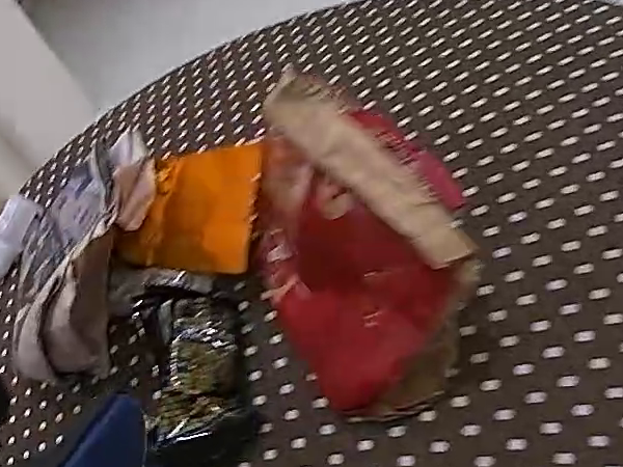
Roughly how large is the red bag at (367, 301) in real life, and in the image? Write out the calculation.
Physical span ≈ 11.1 cm
Endpoints: (367, 110), (367, 416)
Apparent span = 416 − 110 = 306 px
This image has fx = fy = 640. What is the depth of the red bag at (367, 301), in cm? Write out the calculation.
Depth = focal length × physical span / apparent span = 640 × 11.1 / 306 = 23.2 cm
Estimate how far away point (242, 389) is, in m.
0.251
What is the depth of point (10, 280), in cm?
34.7
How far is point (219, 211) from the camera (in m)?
0.293
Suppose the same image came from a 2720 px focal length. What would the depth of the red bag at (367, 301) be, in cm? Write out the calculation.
Depth = focal length × physical span / apparent span = 2720 × 11.1 / 306 = 98.7 cm
